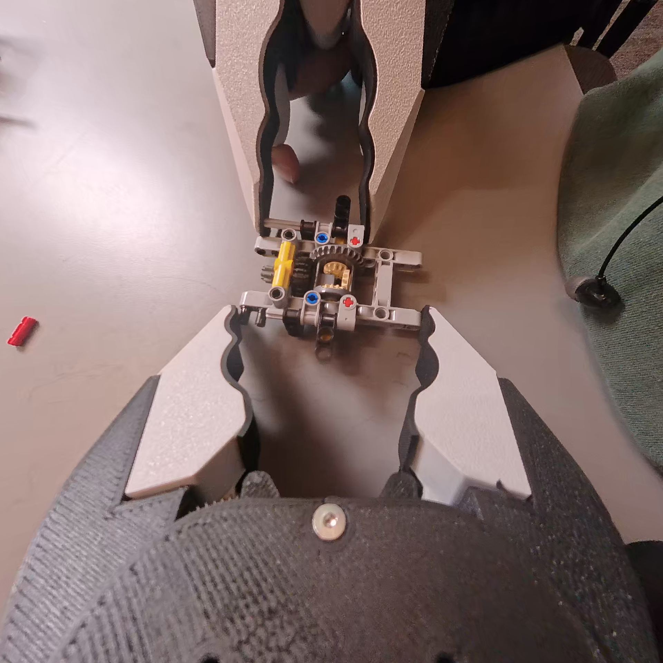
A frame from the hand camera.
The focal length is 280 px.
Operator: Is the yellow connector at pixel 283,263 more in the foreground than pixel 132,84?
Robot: Yes
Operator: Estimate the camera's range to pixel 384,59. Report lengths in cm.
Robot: 11.0 centimeters
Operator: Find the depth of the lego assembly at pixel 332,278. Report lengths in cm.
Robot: 14.0 centimeters
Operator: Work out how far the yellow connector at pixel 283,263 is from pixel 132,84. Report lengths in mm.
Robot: 191 millimeters
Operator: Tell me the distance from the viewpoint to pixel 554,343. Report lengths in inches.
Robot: 5.9 inches
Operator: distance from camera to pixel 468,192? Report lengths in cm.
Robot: 17.3 centimeters
